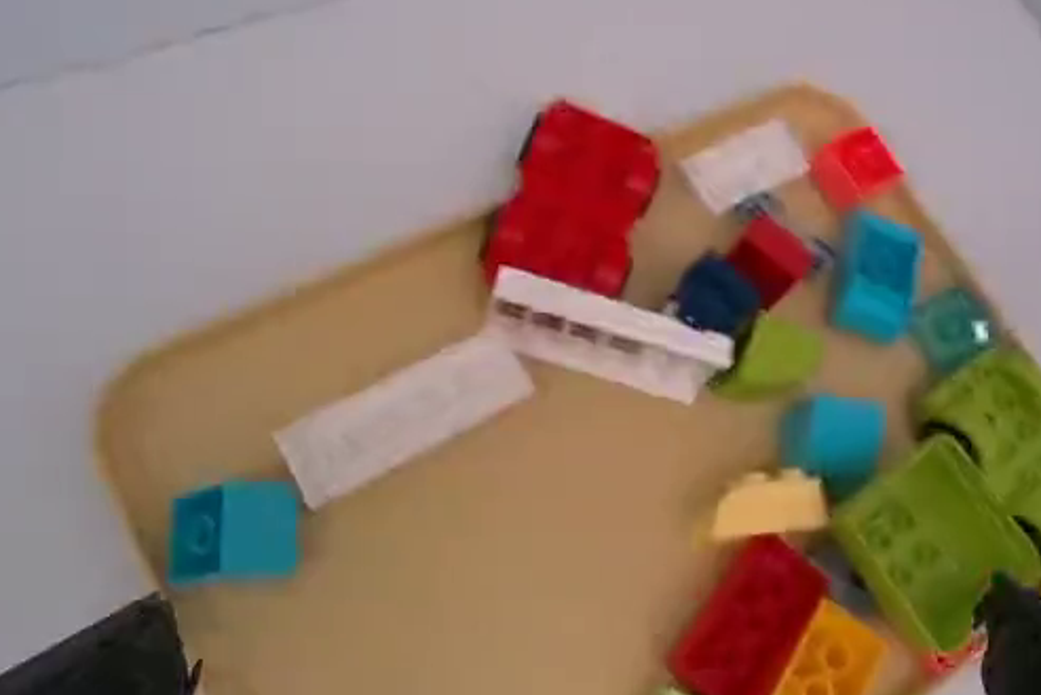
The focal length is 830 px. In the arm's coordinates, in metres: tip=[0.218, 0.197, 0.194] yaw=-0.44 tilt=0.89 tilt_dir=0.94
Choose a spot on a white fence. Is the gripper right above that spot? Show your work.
White fence: pixel (611, 336)
Going straight down, the gripper lands at: (447, 679)
Offset right in the image ≈ 0.056 m
Offset up in the image ≈ 0.129 m
Image right, in the arm's axes = (cos(yaw), sin(yaw)) = (cos(-0.44), sin(-0.44)) = (0.905, -0.426)
Image up, in the arm's axes = (-sin(yaw), cos(yaw)) = (0.426, 0.905)
Move = offset right × image right + offset up × image up = 0.056 × (0.905, -0.426) + 0.129 × (0.426, 0.905) = (0.106, 0.093) m
Goal = tip + move = (0.218, 0.197) + (0.106, 0.093) = (0.324, 0.290) m
Distance to move = √(0.106² + 0.093²) = 0.141 m
Lined up (within 0.02 m)? 0.141 ≥ 0.02, so no
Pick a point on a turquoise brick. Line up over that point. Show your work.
Turquoise brick: pixel (248, 535)
Going straight down, the gripper lands at: (447, 679)
Offset right in the image ≈ -0.073 m
Offset up in the image ≈ 0.045 m
Image right, in the arm's axes = (cos(yaw), sin(yaw)) = (cos(-0.44), sin(-0.44)) = (0.905, -0.426)
Image up, in the arm's axes = (-sin(yaw), cos(yaw)) = (0.426, 0.905)
Move = offset right × image right + offset up × image up = -0.073 × (0.905, -0.426) + 0.045 × (0.426, 0.905) = (-0.047, 0.072) m
Goal = tip + move = (0.218, 0.197) + (-0.047, 0.072) = (0.171, 0.269) m
Distance to move = √((-0.047)² + 0.072²) = 0.086 m
Lined up already (within 0.02 m)? 0.086 ≥ 0.02, so no
